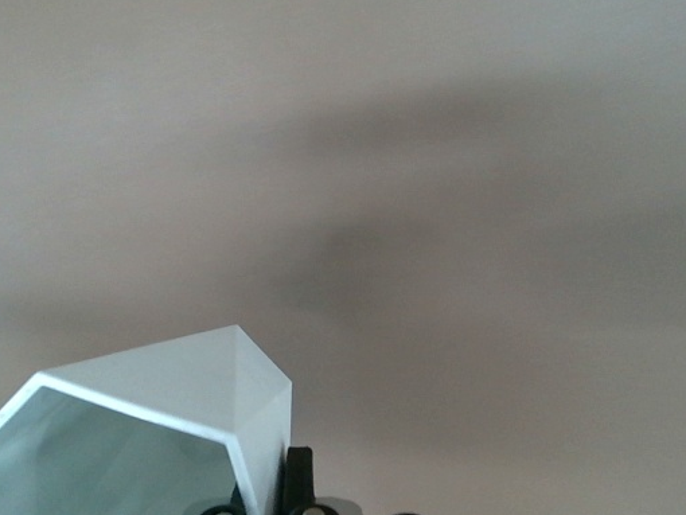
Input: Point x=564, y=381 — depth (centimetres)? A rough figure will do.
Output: about 33 cm
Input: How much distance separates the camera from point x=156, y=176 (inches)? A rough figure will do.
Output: about 15 in
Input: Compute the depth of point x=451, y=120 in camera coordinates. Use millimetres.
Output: about 302 mm
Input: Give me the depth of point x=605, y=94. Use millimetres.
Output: about 272 mm
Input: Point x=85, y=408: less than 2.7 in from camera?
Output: no
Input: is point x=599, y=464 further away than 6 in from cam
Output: yes
